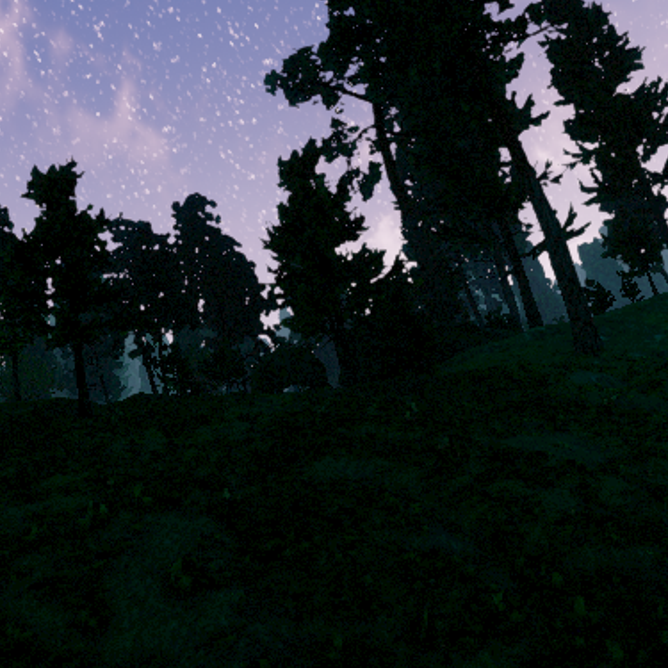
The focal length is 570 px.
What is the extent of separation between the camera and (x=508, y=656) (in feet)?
29.5

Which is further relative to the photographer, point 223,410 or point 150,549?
point 223,410

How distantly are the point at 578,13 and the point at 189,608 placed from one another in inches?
2976

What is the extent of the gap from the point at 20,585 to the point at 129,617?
2.55m

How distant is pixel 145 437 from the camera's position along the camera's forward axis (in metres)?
20.1

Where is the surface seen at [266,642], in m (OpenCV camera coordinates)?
(-1.11, 4.81, 9.15)

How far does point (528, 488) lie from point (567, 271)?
86.8 ft

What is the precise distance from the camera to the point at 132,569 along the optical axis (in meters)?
11.1

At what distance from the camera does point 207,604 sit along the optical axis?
9.95 m

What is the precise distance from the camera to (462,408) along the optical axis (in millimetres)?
23555

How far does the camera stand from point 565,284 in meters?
38.1

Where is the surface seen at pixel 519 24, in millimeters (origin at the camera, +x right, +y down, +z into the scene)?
(13779, -23406, 42956)

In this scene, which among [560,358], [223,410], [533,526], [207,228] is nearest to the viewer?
[533,526]

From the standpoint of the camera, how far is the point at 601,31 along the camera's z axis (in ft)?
218

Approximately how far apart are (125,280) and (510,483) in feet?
208

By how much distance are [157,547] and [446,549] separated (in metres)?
5.87

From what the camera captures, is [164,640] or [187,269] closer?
[164,640]

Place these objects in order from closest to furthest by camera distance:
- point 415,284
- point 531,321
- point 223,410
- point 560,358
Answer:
1. point 223,410
2. point 415,284
3. point 560,358
4. point 531,321

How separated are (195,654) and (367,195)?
202 feet

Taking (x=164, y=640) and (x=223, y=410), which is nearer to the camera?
(x=164, y=640)

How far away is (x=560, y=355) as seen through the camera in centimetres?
3823

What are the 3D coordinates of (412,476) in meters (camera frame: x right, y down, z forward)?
(2.10, 3.94, 16.33)

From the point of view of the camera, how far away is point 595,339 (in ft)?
122
